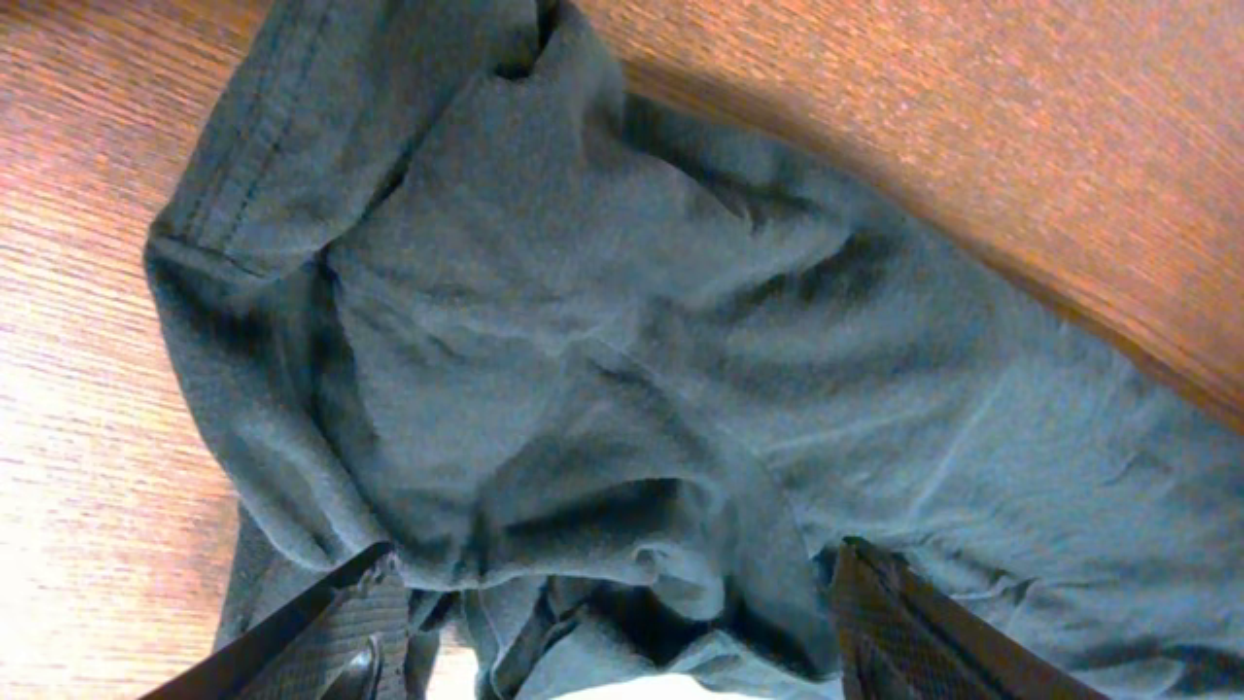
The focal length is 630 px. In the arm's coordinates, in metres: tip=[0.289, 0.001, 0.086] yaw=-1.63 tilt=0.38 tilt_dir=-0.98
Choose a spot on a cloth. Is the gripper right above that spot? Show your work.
Cloth: pixel (586, 352)
Going straight down, the gripper lands at: (525, 402)
Gap right in the picture ≈ 0.017 m
Gap up in the picture ≈ 0.014 m
Picture right, in the arm's axes = (cos(yaw), sin(yaw)) = (cos(-1.63), sin(-1.63)) = (-0.059, -0.998)
Picture up, in the arm's axes = (-sin(yaw), cos(yaw)) = (0.998, -0.059)
Move = gap right × picture right + gap up × picture up = 0.017 × (-0.059, -0.998) + 0.014 × (0.998, -0.059) = (0.013, -0.018) m
Target = tip + move = (0.289, 0.001) + (0.013, -0.018) = (0.302, -0.017) m
Length of the move = √(0.013² + (-0.018)²) = 0.022 m
Lined up (within 0.02 m)? 0.022 ≥ 0.02, so no
